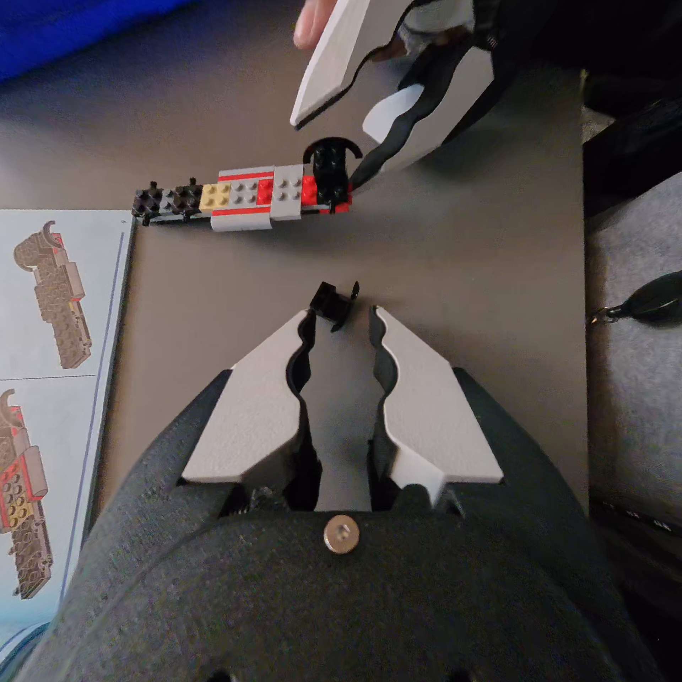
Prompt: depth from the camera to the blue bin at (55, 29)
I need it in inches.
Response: That's 6.9 in.

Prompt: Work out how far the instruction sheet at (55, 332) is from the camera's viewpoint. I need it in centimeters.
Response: 14.4 cm from the camera.

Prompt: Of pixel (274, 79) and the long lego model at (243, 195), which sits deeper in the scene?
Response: My answer is pixel (274, 79).

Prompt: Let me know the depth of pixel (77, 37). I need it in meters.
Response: The camera is 0.187 m from pixel (77, 37).

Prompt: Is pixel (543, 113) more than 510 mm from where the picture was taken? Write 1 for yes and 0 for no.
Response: 0

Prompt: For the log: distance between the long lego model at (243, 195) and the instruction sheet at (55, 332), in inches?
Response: Somewhere around 4.6 in.

